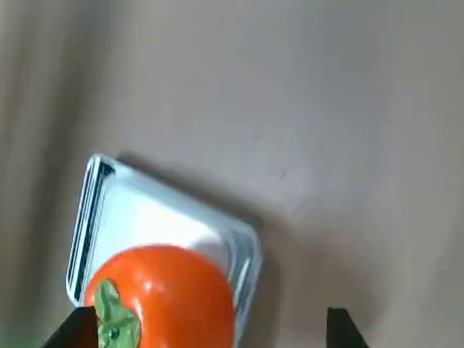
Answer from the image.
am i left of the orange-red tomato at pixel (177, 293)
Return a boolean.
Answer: false
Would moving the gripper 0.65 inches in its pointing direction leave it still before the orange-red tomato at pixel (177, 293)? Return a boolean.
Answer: true
